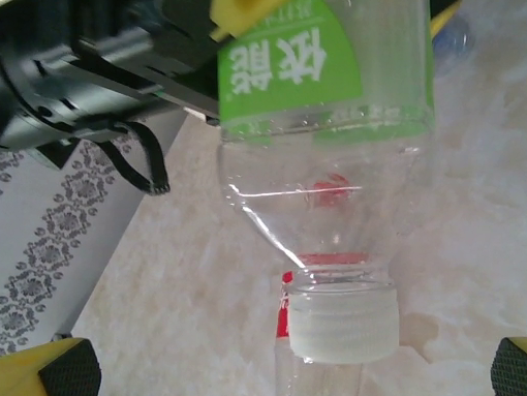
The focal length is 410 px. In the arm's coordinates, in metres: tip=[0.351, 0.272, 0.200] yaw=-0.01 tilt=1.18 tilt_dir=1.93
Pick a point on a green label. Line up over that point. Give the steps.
Green label: at (296, 61)
Where the gripper would land: (331, 367)
Offset right in the picture ≈ 0.023 m, after correcting for the viewing angle (in raw pixels, the point is left of the landing spot)
Offset up in the picture ≈ 0.061 m
Picture right, in the arm's axes = (cos(yaw), sin(yaw)) = (cos(-0.01), sin(-0.01)) = (1.000, -0.010)
Picture up, in the arm's axes = (-sin(yaw), cos(yaw)) = (0.010, 1.000)
Move = offset right × picture right + offset up × picture up = 0.023 × (1.000, -0.010) + 0.061 × (0.010, 1.000) = (0.024, 0.061) m
Target = tip + move = (0.351, 0.272) + (0.024, 0.061) = (0.375, 0.333) m
Length of the move = √(0.024² + 0.061²) = 0.066 m
Lined up before moving (within 0.02 m)? 0.066 ≥ 0.02, so no
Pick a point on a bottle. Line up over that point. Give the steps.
Bottle: at (326, 87)
Where the gripper would land: (331, 367)
Offset right in the picture ≈ 0.026 m
Offset up in the picture ≈ 0.054 m
Picture right, in the arm's axes = (cos(yaw), sin(yaw)) = (cos(-0.01), sin(-0.01)) = (1.000, -0.010)
Picture up, in the arm's axes = (-sin(yaw), cos(yaw)) = (0.010, 1.000)
Move = offset right × picture right + offset up × picture up = 0.026 × (1.000, -0.010) + 0.054 × (0.010, 1.000) = (0.027, 0.054) m
Target = tip + move = (0.351, 0.272) + (0.027, 0.054) = (0.378, 0.326) m
Length of the move = √(0.027² + 0.054²) = 0.060 m
Lined up before moving (within 0.02 m)? 0.060 ≥ 0.02, so no
